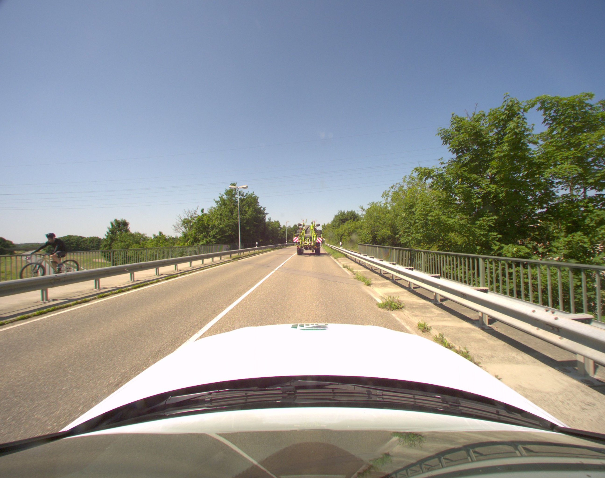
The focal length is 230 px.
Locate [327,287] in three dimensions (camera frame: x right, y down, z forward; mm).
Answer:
(669, 1548, 7153)

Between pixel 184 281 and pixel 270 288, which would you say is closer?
pixel 270 288

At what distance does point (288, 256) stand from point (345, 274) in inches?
432

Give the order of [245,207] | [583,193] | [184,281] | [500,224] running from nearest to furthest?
[583,193]
[500,224]
[184,281]
[245,207]

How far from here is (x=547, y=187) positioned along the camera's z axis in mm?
7291

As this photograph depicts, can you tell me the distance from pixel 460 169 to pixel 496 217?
1841mm

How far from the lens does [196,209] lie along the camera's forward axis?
98.1 feet

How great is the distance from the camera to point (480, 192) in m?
7.60

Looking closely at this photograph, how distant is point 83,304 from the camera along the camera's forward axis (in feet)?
17.8

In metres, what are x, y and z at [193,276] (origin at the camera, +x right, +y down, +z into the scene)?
(-4.68, 1.61, 9.38)

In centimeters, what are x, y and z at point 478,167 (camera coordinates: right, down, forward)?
(534, -213, 703)

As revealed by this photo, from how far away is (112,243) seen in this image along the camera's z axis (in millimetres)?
45478

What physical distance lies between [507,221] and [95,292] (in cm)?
1254

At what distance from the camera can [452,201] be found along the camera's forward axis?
25.2ft

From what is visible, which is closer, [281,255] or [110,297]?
[110,297]

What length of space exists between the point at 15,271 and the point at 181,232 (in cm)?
2583

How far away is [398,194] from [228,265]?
545 inches

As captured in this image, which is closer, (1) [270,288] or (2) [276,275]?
(1) [270,288]

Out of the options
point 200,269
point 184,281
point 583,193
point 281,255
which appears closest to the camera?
point 583,193

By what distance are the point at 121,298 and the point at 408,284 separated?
7.72 m

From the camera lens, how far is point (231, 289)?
23.4 feet

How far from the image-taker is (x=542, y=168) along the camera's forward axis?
6023 mm

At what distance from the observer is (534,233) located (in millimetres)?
8282
